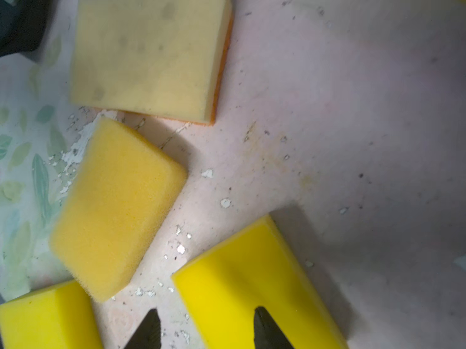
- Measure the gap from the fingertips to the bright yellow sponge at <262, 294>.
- 39mm.
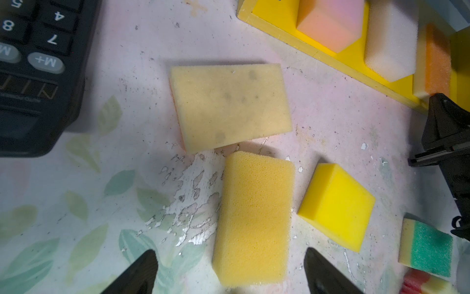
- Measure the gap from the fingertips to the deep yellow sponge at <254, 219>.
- 64mm.
